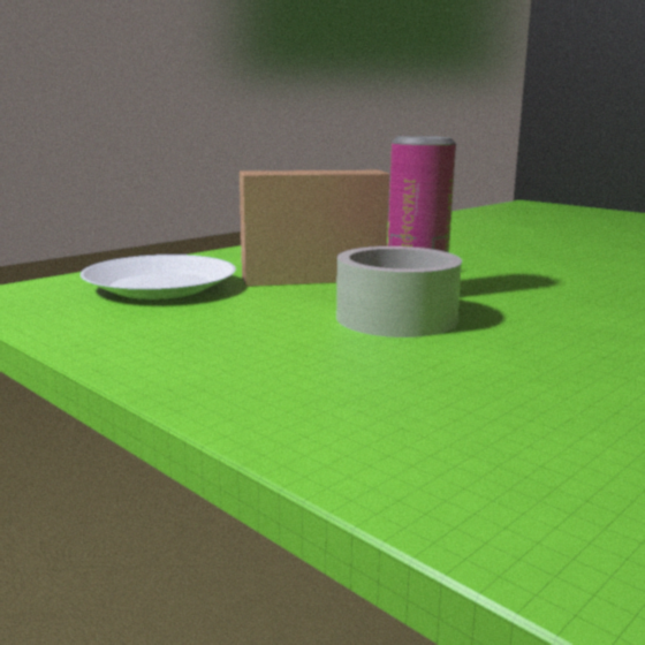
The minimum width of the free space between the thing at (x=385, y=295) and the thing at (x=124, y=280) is 0.108 metres.
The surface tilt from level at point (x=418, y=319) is 90°.
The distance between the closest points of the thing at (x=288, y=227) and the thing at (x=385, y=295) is 0.074 metres.
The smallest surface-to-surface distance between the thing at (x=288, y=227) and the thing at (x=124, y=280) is 0.008 metres.
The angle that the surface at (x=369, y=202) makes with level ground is 90°.
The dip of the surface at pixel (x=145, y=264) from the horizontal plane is 31°.
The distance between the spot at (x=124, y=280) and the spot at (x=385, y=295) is 0.269 metres.
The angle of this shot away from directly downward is 73°.
